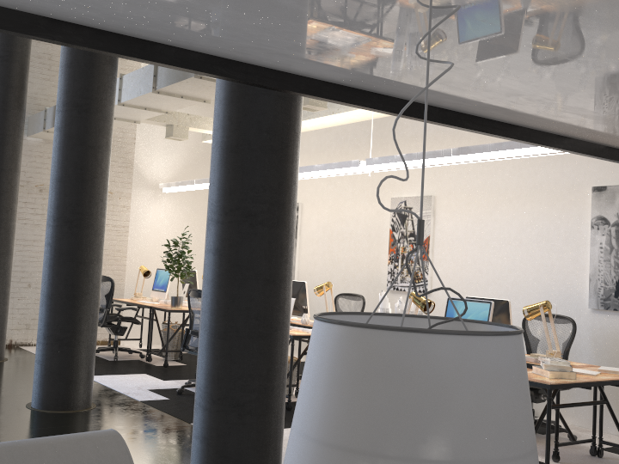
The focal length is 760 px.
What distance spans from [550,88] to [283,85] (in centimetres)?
123

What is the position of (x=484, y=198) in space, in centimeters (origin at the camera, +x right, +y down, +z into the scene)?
(197, -39, 864)

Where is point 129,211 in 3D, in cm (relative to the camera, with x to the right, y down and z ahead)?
(-281, -32, 1181)

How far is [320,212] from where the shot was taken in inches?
438

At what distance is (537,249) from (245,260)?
4653 mm

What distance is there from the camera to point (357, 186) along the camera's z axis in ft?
34.4

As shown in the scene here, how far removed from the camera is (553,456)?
600 centimetres

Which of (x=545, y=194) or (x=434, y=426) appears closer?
(x=434, y=426)

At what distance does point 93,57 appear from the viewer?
684 cm

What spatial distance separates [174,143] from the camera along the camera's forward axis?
1225 cm

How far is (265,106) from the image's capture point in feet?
14.1

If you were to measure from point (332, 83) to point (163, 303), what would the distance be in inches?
288

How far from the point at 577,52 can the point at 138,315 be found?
29.1 ft

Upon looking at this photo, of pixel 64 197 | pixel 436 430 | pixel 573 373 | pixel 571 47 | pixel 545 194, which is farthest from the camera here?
pixel 545 194

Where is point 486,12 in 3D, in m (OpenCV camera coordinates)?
(0.59, -0.73, 2.52)

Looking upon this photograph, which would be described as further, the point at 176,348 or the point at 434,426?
the point at 176,348

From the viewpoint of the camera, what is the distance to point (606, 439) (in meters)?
6.97

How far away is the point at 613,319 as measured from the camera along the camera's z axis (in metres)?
7.27

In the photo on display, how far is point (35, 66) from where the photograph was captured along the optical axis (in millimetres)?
10947

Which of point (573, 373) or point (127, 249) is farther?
point (127, 249)

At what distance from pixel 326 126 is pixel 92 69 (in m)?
3.27

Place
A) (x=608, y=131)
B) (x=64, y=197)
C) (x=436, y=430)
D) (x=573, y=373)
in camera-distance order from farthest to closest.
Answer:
(x=64, y=197) > (x=573, y=373) > (x=608, y=131) > (x=436, y=430)

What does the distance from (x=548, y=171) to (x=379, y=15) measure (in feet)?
19.1
